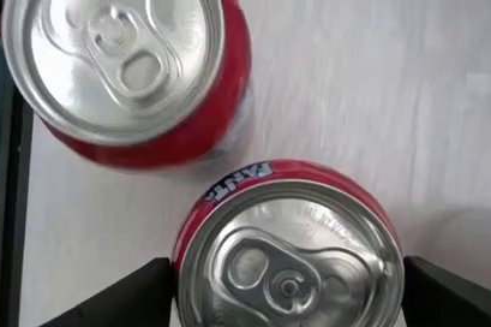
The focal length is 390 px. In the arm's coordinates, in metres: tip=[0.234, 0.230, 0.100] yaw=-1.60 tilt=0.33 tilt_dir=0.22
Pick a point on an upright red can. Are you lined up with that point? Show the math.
Upright red can: at (282, 277)
Where the gripper would land: (288, 283)
Gap right in the picture ≈ -0.001 m
Gap up in the picture ≈ 0.004 m
Picture right, in the arm's axes = (cos(yaw), sin(yaw)) = (cos(-1.60), sin(-1.60)) = (-0.029, -1.000)
Picture up, in the arm's axes = (-sin(yaw), cos(yaw)) = (1.000, -0.029)
Move = gap right * picture right + gap up * picture up = -0.001 * (-0.029, -1.000) + 0.004 * (1.000, -0.029) = (0.004, 0.001) m
Goal = tip + move = (0.234, 0.230) + (0.004, 0.001) = (0.238, 0.231) m
Distance to move = sqrt(0.004^2 + 0.001^2) = 0.004 m
Lined up (within 0.02 m)? 0.004 < 0.02, so yes
